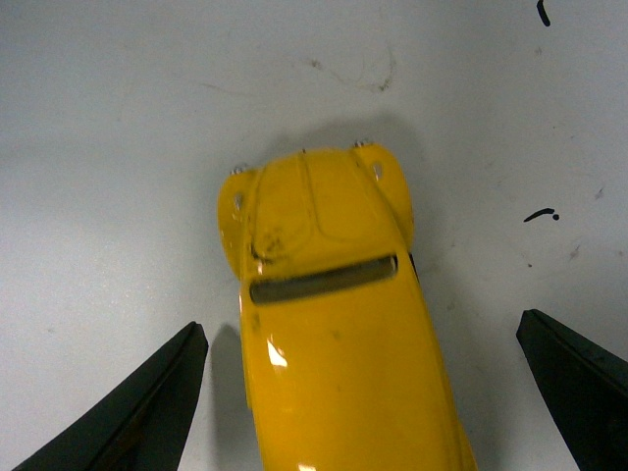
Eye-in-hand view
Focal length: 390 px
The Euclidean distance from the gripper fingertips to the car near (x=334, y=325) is 23 mm.
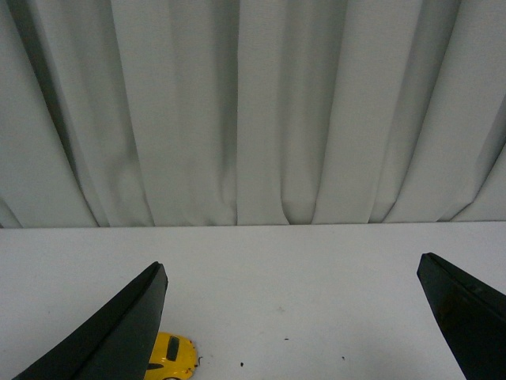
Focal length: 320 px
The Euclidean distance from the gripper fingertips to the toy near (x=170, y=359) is 271 mm.
